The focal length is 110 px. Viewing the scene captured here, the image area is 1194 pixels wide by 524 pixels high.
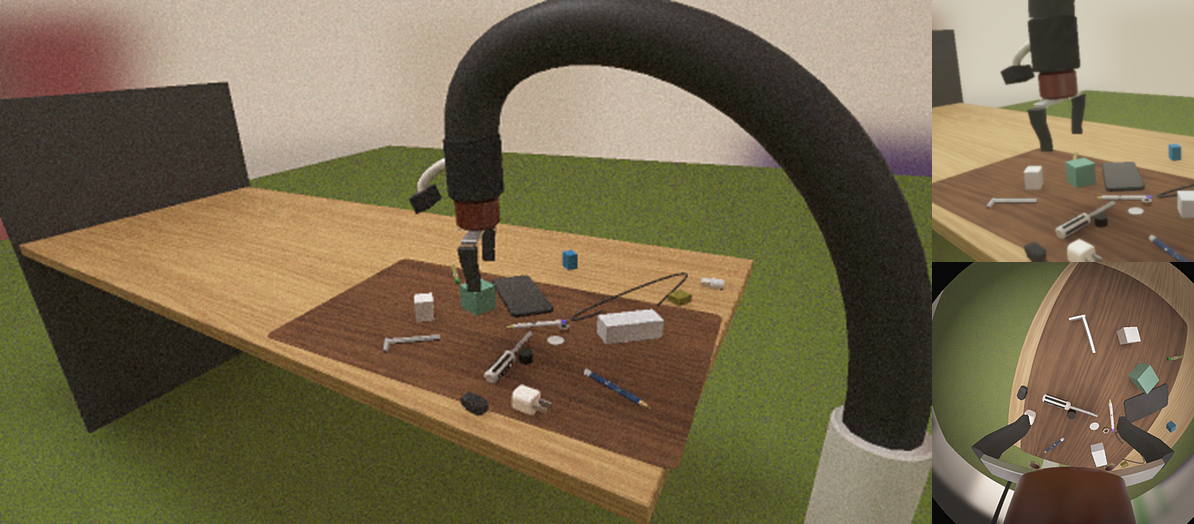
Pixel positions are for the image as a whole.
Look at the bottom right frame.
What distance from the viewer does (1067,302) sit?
17.1cm

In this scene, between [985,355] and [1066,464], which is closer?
[1066,464]

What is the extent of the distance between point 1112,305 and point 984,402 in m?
1.46

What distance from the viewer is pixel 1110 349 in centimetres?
19.4

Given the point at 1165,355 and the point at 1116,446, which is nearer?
the point at 1165,355

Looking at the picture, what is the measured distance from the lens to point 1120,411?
236 mm

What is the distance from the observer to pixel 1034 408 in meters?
0.26

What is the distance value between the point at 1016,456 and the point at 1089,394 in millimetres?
1719

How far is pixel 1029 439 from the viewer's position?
0.30 metres

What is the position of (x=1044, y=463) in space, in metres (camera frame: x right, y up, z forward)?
(-0.100, -0.356, 0.448)

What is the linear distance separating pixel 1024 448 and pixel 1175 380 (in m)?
0.55

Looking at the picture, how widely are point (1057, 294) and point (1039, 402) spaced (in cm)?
26.7

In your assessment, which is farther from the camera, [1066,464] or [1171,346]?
[1066,464]

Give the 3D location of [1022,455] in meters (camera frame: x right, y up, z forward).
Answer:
(-0.631, -0.926, 1.311)

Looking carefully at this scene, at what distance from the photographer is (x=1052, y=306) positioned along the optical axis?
0.18m

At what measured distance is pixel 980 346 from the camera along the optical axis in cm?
85.3

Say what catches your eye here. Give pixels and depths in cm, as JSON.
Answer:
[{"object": "coin", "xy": [1094, 426], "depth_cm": 25.5}, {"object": "charger", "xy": [1031, 416], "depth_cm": 24.3}, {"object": "plug", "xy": [1022, 392], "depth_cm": 23.3}, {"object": "cap", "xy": [1071, 414], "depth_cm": 23.8}, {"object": "hex key", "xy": [1086, 330], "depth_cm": 18.2}, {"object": "nut", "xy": [1105, 431], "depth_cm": 25.6}]

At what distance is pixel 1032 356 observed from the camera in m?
0.22
